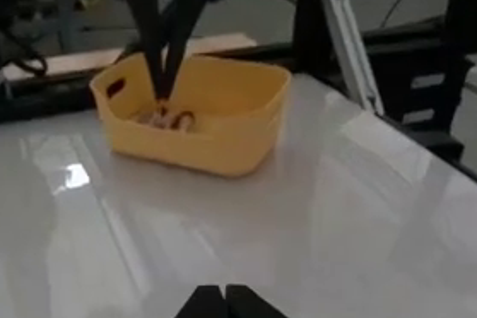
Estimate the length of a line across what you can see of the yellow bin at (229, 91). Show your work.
True size ≈ 15.0 cm
Edge pixels: (96, 100), (280, 125)
Size in the image = sqrt((280 - 96)^2 + (125 - 100)^2) = 186 px
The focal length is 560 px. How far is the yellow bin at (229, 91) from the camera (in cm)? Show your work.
Distance from the camera = focal length * true size / size in the image = 560 * 15.0 / 186 = 45.2 cm
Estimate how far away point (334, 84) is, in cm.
59.3
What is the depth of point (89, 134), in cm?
51.6
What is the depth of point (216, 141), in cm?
42.2
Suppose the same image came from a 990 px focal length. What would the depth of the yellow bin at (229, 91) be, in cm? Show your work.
Distance from the camera = focal length * true size / size in the image = 990 * 15.0 / 186 = 79.8 cm
